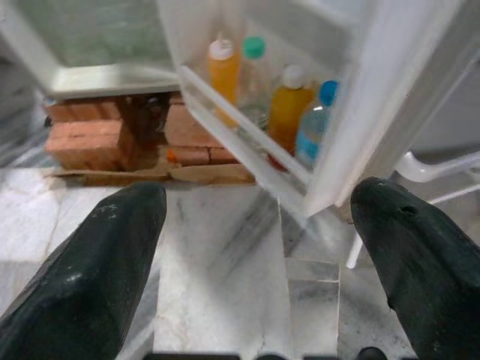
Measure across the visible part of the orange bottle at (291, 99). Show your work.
Actual size ≈ 11.5 cm
Edge pixels: (277, 141), (302, 69)
Apparent size = √((302 - 277)² + (141 - 69)²) = 76 px
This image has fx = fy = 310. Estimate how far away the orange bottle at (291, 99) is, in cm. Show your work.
Depth = focal length · actual size / apparent size = 310 · 11.5 / 76 = 46.9 cm
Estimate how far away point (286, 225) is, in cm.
80.3
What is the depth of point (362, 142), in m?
0.38
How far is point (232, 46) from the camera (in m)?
0.49
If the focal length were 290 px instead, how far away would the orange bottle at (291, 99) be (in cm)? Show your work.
Depth = focal length · actual size / apparent size = 290 · 11.5 / 76 = 43.9 cm
